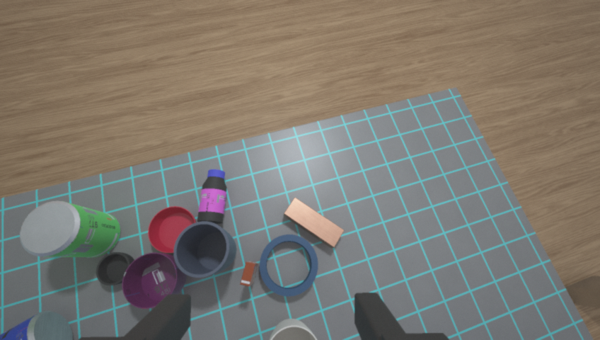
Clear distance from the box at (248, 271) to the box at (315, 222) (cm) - 9 cm
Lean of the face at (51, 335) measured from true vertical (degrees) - 0°
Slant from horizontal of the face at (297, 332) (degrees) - 0°
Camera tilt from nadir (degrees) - 19°
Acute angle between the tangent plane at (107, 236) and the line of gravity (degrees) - 0°
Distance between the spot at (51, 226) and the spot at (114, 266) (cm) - 12 cm
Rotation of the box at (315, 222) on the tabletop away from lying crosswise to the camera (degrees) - 33°
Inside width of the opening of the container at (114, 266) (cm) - 4 cm
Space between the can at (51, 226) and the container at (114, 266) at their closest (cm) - 1 cm
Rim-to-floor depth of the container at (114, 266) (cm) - 2 cm
